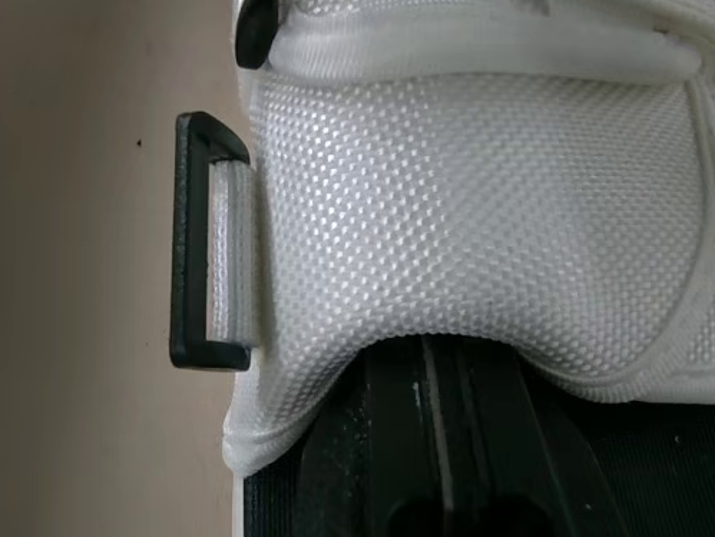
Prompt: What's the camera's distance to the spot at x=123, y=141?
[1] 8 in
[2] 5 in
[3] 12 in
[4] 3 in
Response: 2

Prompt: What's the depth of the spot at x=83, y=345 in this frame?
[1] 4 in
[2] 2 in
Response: 1

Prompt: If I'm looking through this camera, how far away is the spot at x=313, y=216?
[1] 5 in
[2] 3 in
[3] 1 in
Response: 2

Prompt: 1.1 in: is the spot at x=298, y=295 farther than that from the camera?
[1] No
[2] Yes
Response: 2

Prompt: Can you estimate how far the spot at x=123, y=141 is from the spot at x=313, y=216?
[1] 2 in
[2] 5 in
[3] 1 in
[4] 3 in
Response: 4

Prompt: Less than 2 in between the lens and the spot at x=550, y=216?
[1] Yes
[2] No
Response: 2

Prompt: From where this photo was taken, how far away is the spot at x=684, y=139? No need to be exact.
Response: 3 in.

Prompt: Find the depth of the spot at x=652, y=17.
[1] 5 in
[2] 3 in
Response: 2

